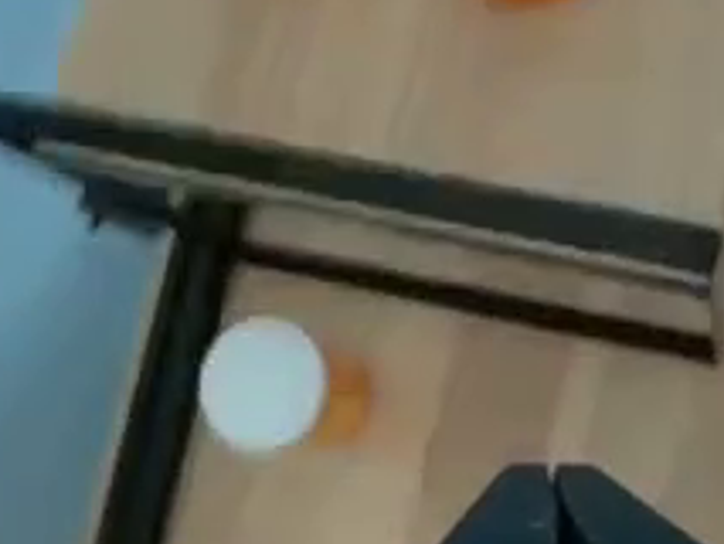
### Give the depth of point (423, 440) relative to the camera.
I'd estimate 42.9 centimetres.

### What's the distance from my viewpoint to point (627, 314)?
Around 41.3 centimetres.

### Please estimate how far point (103, 266) lies from point (117, 508).
Close to 101.8 centimetres.

### Which lies at the greater depth: point (45, 147) or point (117, 508)?
My answer is point (117, 508).

